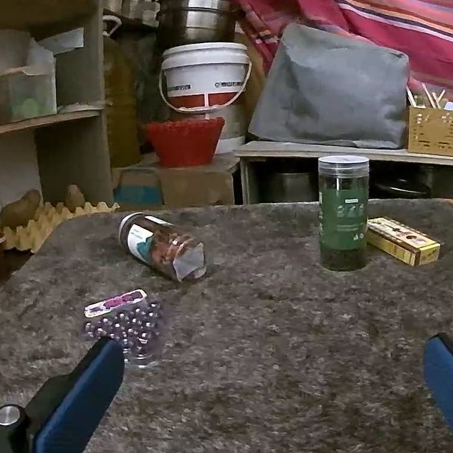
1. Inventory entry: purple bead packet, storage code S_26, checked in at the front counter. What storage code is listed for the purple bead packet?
S_26
2. How far should the jaws open to grab the upright green canister @ x=343, y=214? Answer in mm.
55
3. Tell me the actual length of the upright green canister @ x=343, y=214. Answer in mm.
133
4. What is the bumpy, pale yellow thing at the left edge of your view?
It is an egg tray.
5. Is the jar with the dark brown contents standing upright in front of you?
No, that jar is lying on its side.
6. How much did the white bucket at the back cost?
I can't tell from the photo.
